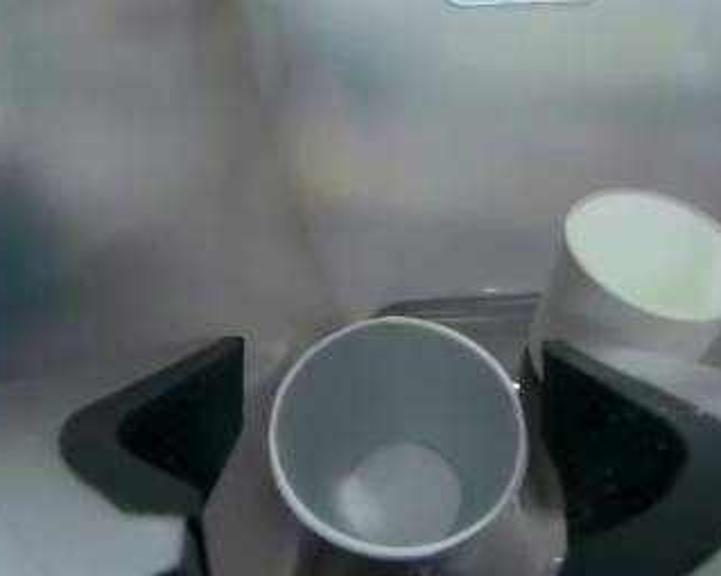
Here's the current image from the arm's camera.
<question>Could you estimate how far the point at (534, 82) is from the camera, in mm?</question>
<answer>The camera is separated from the point at (534, 82) by 395 millimeters.</answer>
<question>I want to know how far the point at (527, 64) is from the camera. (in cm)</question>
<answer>The point at (527, 64) appears at a camera distance of 38.2 centimeters.</answer>
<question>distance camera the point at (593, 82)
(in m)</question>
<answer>The distance from the camera to the point at (593, 82) is 0.370 meters.</answer>
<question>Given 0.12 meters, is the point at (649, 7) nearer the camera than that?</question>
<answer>No</answer>
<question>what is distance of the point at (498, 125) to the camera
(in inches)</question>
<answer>Along the camera's viewing axis, the point at (498, 125) is 17.7 inches out.</answer>
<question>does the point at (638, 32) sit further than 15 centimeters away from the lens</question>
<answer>Yes</answer>
